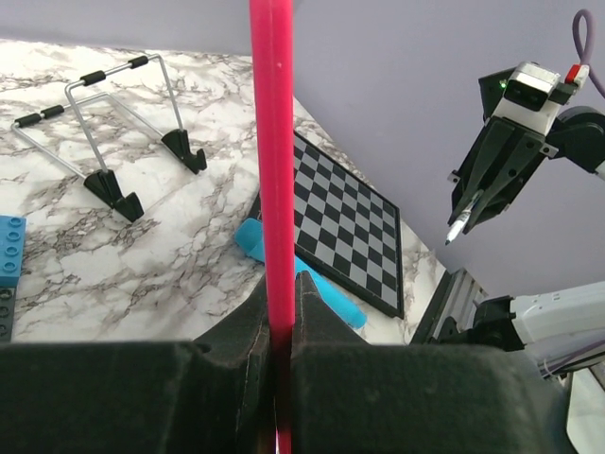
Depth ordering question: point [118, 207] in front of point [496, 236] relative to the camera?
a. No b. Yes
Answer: b
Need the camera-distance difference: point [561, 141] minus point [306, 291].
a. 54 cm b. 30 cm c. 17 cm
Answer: b
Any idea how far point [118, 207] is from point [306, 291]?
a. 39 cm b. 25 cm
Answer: a
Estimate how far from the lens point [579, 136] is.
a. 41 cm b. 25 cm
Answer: a
